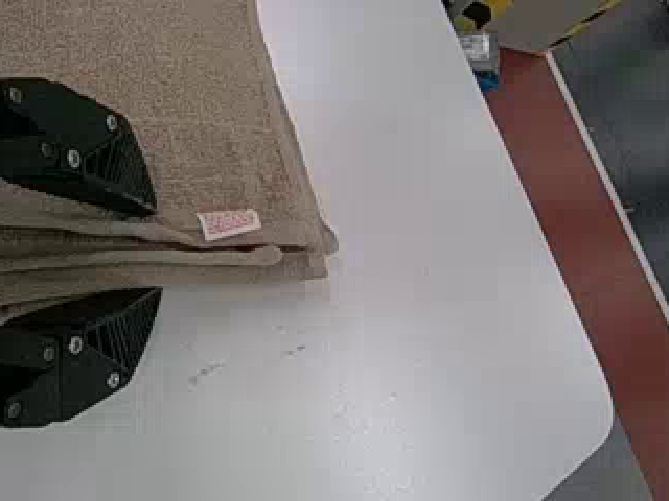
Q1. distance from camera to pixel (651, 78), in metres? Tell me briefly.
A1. Roughly 3.83 m.

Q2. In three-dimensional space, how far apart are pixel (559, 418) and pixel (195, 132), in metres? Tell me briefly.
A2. Best guess: 0.31 m.

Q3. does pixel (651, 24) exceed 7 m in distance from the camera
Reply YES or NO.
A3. NO.

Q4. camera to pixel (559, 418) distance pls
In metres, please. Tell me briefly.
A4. The camera is 0.33 m from pixel (559, 418).

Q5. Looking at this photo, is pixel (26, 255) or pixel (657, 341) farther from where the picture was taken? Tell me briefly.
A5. Pixel (657, 341) sits farther back.

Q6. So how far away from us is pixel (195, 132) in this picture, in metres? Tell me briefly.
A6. 0.23 m.

